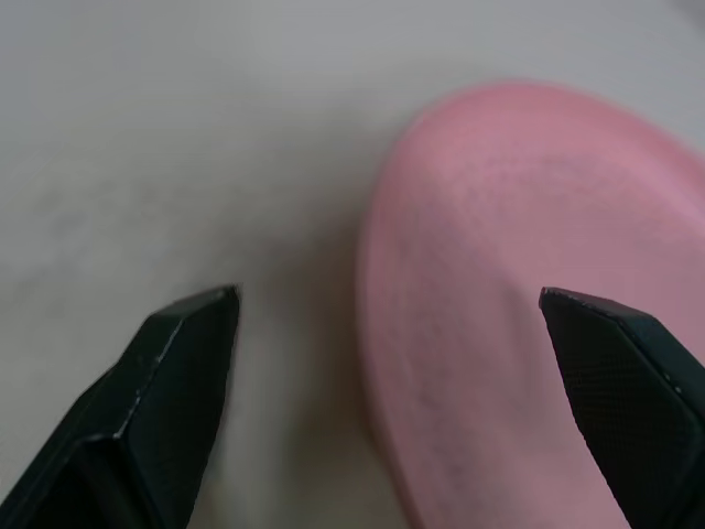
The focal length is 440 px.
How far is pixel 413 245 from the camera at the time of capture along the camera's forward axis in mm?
126

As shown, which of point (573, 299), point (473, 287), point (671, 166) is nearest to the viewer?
point (573, 299)

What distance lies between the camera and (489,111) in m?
0.168

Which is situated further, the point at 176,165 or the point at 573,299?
the point at 176,165

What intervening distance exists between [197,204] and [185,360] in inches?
2.48

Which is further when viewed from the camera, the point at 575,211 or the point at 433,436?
the point at 575,211

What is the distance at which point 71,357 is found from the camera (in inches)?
3.72

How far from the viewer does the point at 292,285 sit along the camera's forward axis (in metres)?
0.118

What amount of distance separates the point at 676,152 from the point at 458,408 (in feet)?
0.553

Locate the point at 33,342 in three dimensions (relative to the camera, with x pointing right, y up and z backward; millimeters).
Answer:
(-69, -16, -93)

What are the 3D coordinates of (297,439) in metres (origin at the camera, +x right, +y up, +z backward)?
(-0.013, -0.040, -0.100)

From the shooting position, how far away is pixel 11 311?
0.094 meters

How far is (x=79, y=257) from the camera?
10.5cm

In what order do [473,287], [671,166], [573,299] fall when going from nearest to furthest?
[573,299] < [473,287] < [671,166]

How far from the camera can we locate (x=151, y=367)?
0.064 metres

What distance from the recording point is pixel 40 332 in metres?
0.095

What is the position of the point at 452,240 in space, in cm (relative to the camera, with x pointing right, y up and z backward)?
(3.0, 0.8, -13.0)

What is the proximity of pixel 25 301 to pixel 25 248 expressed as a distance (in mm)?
14

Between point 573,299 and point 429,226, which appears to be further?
point 429,226

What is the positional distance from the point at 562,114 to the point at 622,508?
154mm

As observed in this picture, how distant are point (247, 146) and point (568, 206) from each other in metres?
0.116

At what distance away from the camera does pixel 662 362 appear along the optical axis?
6.5 cm

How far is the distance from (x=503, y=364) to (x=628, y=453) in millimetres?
45
